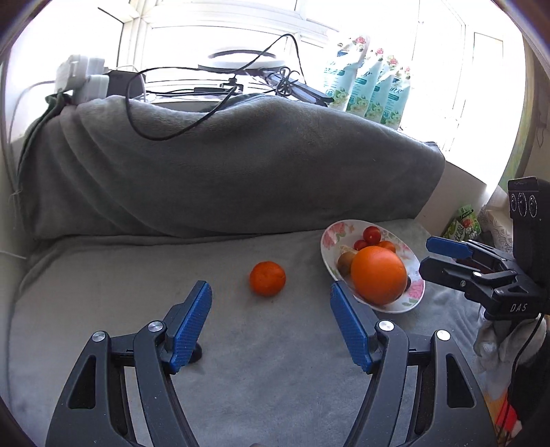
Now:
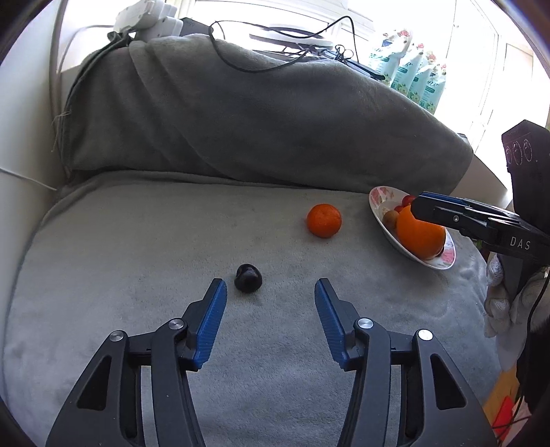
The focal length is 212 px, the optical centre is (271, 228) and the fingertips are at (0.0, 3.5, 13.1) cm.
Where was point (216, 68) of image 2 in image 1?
[133, 137]
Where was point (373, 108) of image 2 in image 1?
[317, 142]
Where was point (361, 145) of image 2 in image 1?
[308, 184]
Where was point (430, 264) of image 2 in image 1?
[391, 309]
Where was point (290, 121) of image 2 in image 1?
[220, 177]
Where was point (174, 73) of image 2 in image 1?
[100, 143]
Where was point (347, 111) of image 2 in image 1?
[285, 154]
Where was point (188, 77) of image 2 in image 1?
[113, 146]
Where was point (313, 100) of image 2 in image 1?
[242, 151]
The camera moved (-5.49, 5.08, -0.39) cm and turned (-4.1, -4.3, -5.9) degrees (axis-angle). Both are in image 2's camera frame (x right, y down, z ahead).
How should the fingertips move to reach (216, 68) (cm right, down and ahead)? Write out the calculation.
Same point in image 1: (133, 137)
Lens distortion: too large to triangulate
Depth ≈ 16.7 cm
Right of the camera ≈ -5.7 cm
Down from the camera ≈ -16.5 cm
From the fingertips = (right, down, depth) - fingertips = (-5.7, -16.5, 16.7) - (0.0, 3.5, 13.1) = (-5.7, -20.0, 3.6) cm
Between the fingers? no
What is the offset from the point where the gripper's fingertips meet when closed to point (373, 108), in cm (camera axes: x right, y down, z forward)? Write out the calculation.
Same point in image 1: (317, 142)
Lens distortion: too large to triangulate
Depth ≈ 23.4 cm
Right of the camera ≈ 14.2 cm
Down from the camera ≈ -16.7 cm
From the fingertips = (right, down, depth) - fingertips = (14.2, -16.7, 23.4) - (0.0, 3.5, 13.1) = (14.2, -20.2, 10.3) cm
Between the fingers? no
